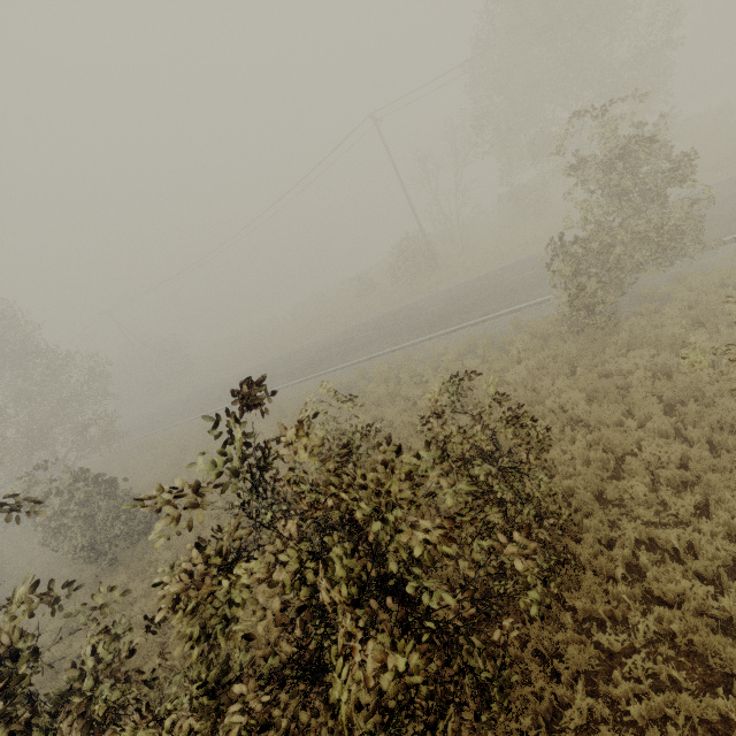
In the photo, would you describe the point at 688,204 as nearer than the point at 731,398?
No

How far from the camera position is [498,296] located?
18.3 m

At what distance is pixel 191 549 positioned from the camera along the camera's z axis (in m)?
3.79

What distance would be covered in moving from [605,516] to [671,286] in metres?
9.32

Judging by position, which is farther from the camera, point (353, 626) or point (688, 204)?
point (688, 204)

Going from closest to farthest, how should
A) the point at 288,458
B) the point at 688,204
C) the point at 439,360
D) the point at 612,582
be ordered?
the point at 288,458 < the point at 612,582 < the point at 688,204 < the point at 439,360

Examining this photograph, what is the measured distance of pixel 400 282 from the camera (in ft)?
103

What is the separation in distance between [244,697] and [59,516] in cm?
1469

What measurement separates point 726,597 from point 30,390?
31.5 meters

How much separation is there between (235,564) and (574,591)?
5503 millimetres

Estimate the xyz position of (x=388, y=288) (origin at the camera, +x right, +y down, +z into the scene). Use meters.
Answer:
(1.83, -7.26, 33.41)

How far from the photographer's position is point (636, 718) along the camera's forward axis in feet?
15.0

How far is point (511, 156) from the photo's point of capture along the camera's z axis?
959 inches

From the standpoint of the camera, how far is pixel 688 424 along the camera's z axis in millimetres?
7832

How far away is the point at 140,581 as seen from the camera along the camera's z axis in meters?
12.7

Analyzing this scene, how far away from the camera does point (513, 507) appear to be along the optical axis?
19.2ft

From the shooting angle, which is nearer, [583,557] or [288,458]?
[288,458]

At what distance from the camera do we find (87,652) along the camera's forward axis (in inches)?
169

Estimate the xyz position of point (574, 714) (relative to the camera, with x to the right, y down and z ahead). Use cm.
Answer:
(268, 449, 477)

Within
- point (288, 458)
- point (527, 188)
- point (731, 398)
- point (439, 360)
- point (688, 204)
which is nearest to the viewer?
point (288, 458)

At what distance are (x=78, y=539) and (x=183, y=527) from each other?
14184 mm
